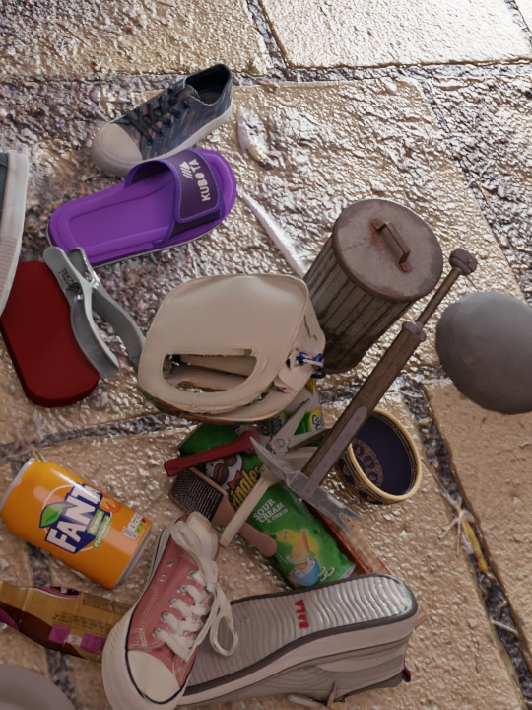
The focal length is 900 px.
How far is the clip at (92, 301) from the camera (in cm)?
98.3
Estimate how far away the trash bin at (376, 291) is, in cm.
105.3
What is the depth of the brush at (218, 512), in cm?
94.6
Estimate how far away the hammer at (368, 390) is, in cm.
93.7
